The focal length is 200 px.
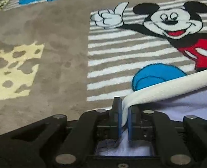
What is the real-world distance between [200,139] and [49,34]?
0.33 m

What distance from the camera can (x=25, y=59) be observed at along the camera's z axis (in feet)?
0.97

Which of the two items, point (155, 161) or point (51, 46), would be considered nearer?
point (155, 161)

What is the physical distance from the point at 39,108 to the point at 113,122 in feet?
0.46

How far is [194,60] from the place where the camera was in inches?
9.26

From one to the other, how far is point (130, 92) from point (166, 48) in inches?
3.76

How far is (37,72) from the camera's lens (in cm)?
26.8

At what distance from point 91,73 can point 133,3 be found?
0.23 meters

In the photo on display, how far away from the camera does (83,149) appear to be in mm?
71

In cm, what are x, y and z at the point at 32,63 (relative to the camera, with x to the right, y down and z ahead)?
(-11.1, -3.0, 28.6)

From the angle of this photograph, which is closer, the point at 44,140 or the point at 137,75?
the point at 44,140

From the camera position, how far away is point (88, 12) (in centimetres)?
39.2

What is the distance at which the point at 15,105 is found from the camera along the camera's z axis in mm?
226

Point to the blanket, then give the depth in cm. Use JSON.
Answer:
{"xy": [39, 25], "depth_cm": 38.1}

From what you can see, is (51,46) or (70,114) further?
(51,46)

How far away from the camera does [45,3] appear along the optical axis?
479 millimetres

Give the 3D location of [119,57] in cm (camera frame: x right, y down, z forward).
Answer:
(2.3, -3.6, 26.4)

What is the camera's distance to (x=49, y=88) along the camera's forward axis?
0.24 meters
